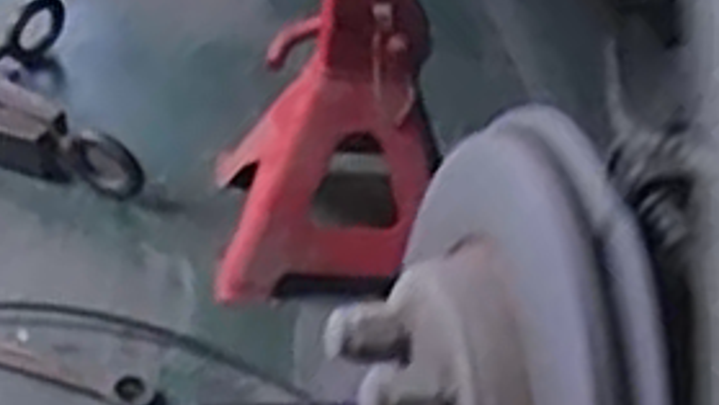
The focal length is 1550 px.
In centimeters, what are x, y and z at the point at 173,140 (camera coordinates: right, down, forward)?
(-16.4, -5.5, 136.1)

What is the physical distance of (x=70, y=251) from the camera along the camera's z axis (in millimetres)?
1214

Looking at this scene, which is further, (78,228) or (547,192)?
(78,228)

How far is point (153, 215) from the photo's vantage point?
1251 mm

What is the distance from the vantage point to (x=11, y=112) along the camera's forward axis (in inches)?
50.13

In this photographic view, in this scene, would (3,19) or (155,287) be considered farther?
(3,19)

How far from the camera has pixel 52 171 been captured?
127.6 cm

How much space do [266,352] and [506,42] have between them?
1.766 feet

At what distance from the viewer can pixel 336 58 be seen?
1163mm

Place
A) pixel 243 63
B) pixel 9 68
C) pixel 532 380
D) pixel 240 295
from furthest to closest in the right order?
1. pixel 243 63
2. pixel 9 68
3. pixel 240 295
4. pixel 532 380

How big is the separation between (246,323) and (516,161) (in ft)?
2.005

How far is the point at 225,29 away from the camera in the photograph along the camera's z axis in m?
1.583

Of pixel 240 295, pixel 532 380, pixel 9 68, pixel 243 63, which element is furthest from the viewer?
pixel 243 63

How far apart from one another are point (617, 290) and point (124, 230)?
30.69 inches

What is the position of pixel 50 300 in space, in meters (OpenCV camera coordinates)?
(-0.232, 0.073, 1.157)

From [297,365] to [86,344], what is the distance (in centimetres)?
15.5

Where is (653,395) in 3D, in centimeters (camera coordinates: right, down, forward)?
(9.2, 6.1, 49.2)

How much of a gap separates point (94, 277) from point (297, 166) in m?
0.178

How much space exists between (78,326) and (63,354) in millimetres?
28

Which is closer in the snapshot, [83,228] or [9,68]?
[83,228]

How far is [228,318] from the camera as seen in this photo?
1171 mm

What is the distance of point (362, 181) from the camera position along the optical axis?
129.9 cm

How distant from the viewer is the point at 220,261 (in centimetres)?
120.8
